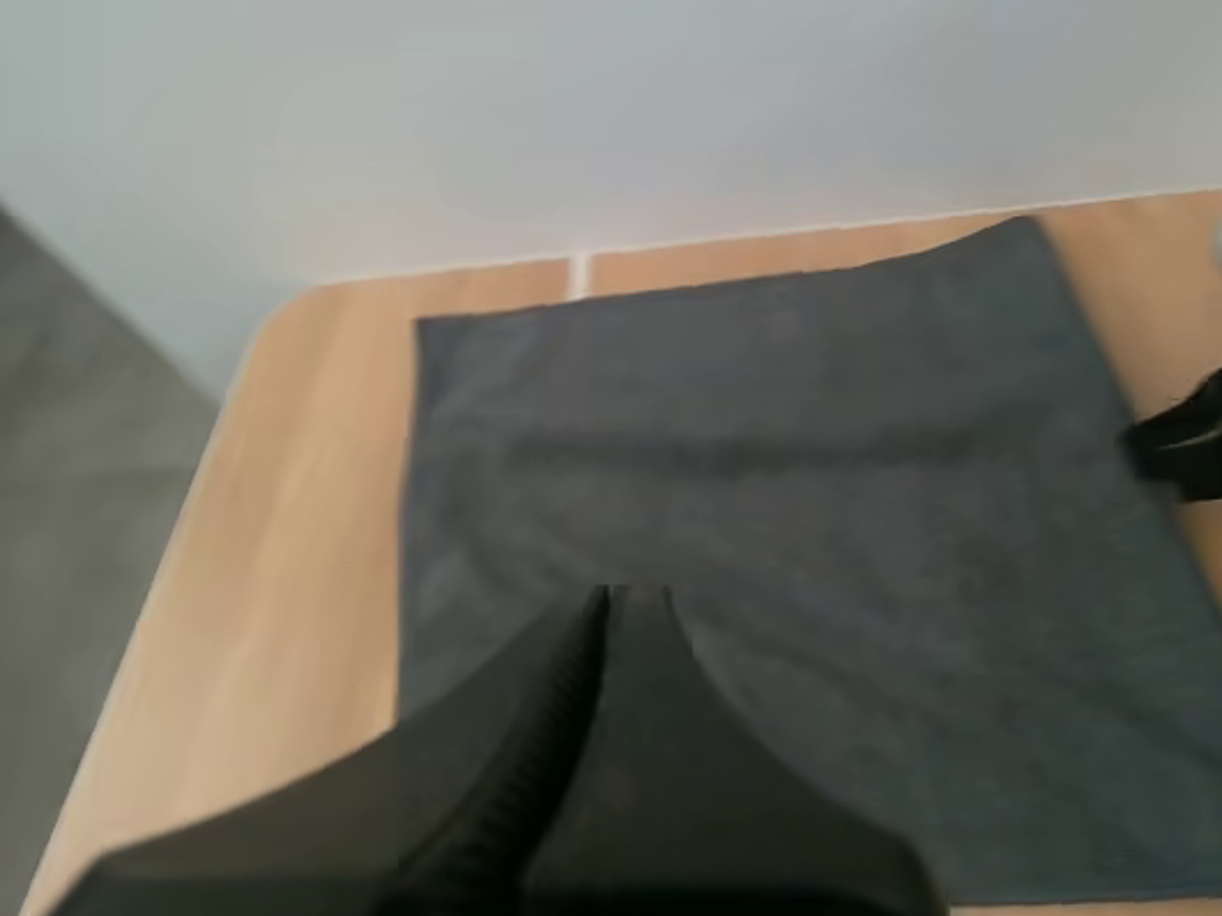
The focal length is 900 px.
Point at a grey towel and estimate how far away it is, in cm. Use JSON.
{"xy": [889, 514], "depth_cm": 41.5}
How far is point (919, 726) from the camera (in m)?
0.360
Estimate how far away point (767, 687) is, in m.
0.380
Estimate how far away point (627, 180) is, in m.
0.545
